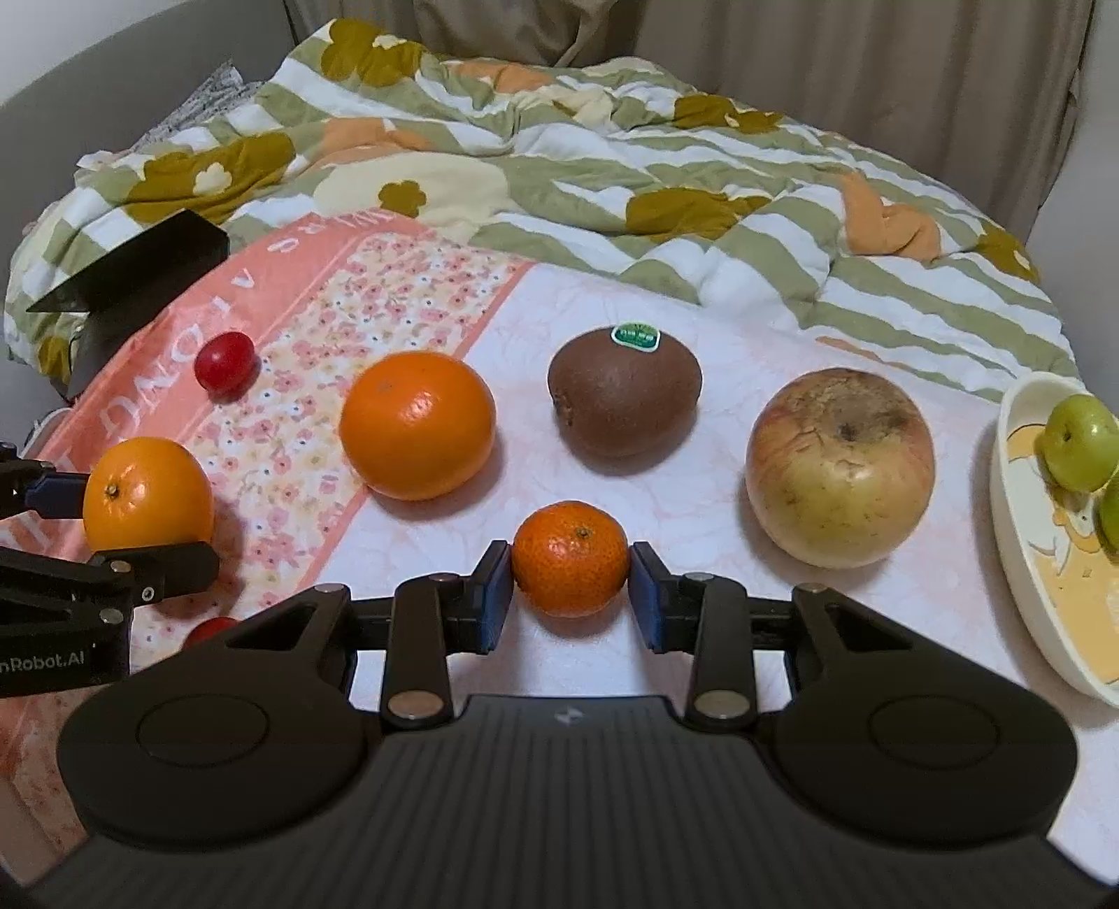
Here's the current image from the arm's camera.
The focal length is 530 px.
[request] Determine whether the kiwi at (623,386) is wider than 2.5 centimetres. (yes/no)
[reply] Yes.
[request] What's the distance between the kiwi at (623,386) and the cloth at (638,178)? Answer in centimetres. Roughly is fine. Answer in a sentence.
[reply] Measured point to point, the kiwi at (623,386) and the cloth at (638,178) are 61 centimetres apart.
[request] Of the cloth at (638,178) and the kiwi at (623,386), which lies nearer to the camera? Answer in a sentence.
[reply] Looking at the cloth at (638,178) and the kiwi at (623,386), what sits nearer the lens is the kiwi.
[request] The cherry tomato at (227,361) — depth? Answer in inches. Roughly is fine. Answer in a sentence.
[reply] The depth of the cherry tomato at (227,361) is 8 inches.
